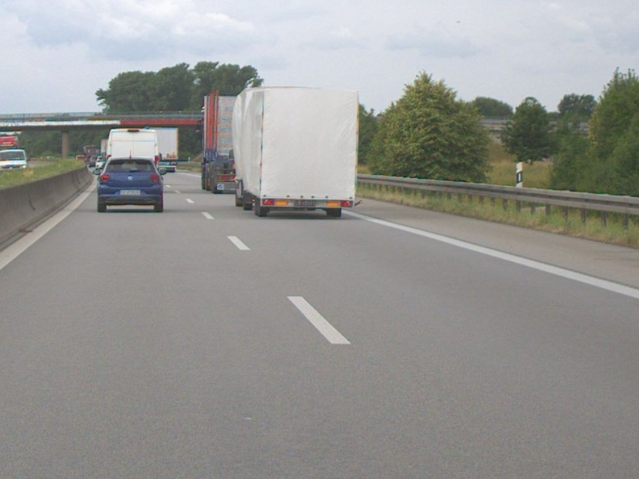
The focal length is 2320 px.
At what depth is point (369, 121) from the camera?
52.6 meters

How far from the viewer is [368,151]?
5260 cm

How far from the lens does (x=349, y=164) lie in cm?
5258

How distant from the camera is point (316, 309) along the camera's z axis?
2196 cm

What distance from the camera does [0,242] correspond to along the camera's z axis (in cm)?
3379

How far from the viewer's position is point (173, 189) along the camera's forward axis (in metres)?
58.1

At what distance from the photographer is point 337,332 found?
1914 centimetres
